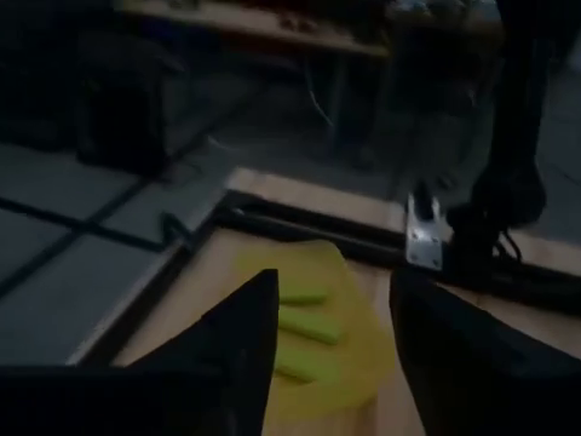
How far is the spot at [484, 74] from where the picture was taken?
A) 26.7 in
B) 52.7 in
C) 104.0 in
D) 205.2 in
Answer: C
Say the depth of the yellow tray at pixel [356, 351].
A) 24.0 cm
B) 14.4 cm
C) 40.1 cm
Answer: C
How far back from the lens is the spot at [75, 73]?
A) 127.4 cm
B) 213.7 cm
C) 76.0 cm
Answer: B
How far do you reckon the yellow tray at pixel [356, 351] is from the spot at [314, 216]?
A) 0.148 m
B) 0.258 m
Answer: B
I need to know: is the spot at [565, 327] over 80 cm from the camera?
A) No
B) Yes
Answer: A
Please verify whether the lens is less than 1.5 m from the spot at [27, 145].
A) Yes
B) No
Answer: B
